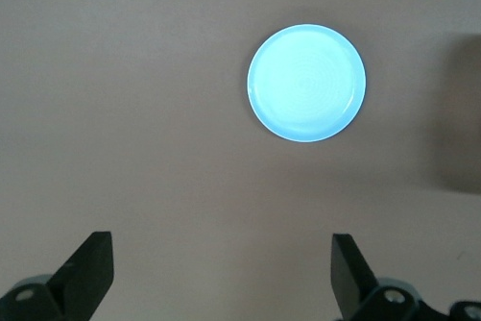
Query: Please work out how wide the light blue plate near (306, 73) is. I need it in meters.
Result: 0.186 meters
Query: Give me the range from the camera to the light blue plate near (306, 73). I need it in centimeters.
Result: 59.9 centimeters
